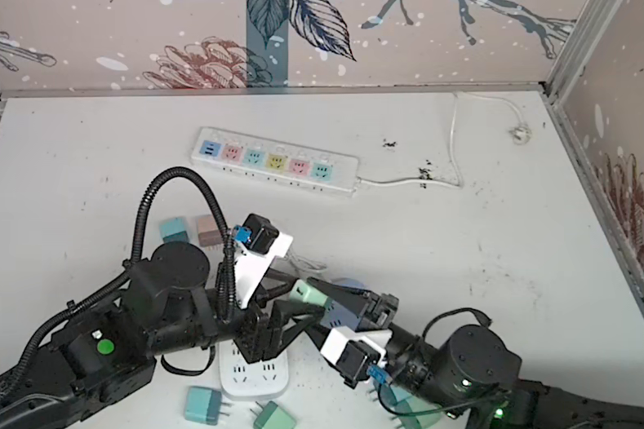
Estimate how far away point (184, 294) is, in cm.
54.2
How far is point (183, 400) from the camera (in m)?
0.840
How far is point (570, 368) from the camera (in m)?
0.876
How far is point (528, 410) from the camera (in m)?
0.603
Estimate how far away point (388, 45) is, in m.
1.205
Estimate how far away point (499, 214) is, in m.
1.051
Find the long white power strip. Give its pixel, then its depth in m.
(271, 159), 1.088 m
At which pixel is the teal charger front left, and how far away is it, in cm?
(204, 405), 82.0 cm
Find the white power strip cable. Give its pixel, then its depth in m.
(486, 97), 1.200 m
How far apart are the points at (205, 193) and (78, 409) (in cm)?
22.4
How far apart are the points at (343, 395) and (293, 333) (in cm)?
26.6
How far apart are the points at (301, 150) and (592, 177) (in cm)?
57.3
